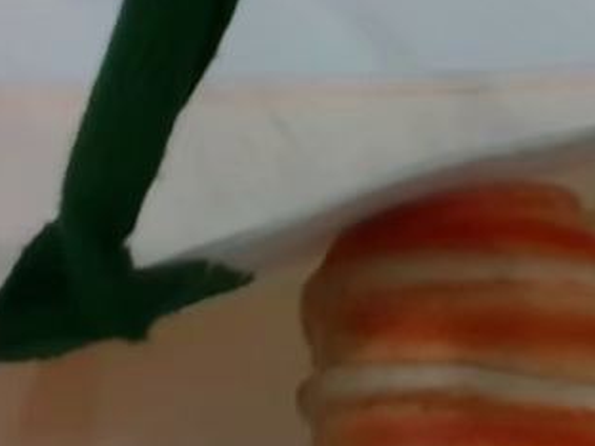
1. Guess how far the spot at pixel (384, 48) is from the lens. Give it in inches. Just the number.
17.3
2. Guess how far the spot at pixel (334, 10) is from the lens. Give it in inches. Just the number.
17.9
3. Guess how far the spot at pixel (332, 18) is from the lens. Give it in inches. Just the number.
17.8
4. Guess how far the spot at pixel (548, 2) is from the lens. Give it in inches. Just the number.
18.0
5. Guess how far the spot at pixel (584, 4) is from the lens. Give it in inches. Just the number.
17.9
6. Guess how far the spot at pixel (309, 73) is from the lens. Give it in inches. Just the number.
17.0
